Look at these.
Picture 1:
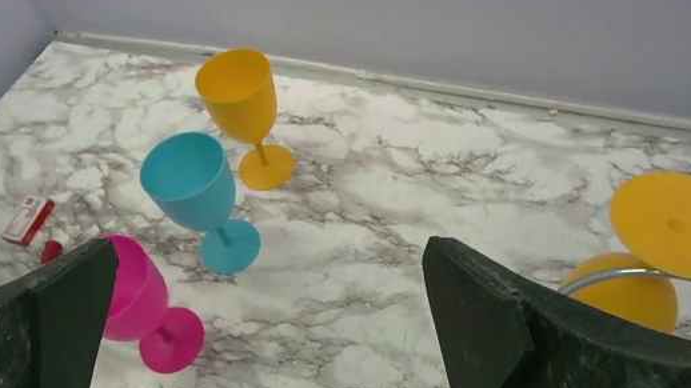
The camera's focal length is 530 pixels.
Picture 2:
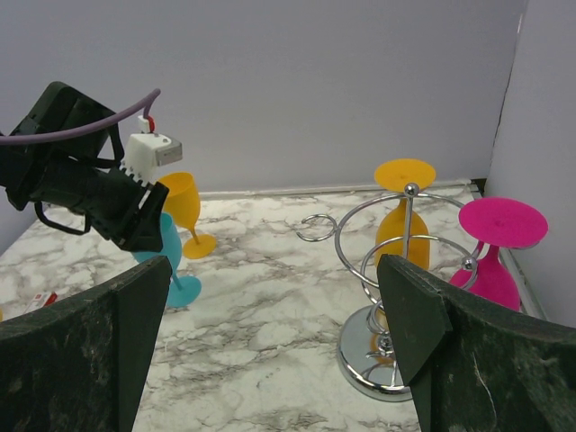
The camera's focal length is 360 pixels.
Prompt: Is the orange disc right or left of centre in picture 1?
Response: right

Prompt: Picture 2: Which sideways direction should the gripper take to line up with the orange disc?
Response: right

